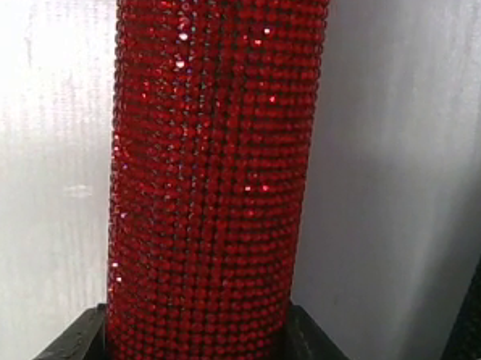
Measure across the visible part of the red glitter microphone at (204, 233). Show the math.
True size ~ 3.6 cm
Opposite edges: (111, 230), (295, 236)
Size in the image = sqrt((295 - 111)**2 + (236 - 230)**2) = 184 px
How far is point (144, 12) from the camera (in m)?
0.109
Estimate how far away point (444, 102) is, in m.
0.135
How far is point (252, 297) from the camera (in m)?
0.120
